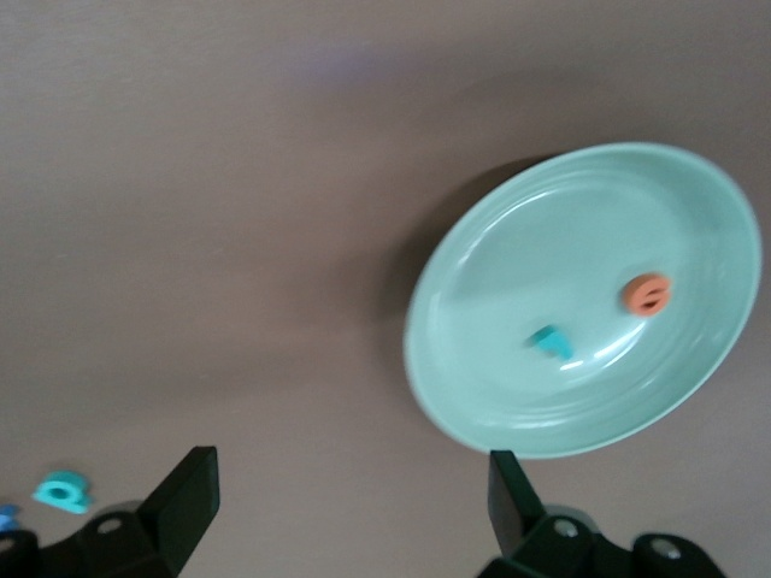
The remaining forward travel before the fingers are even with the green plate at (505, 265) is 10.0 cm.
Measured against the claw, the green plate at (505, 265) lies right.
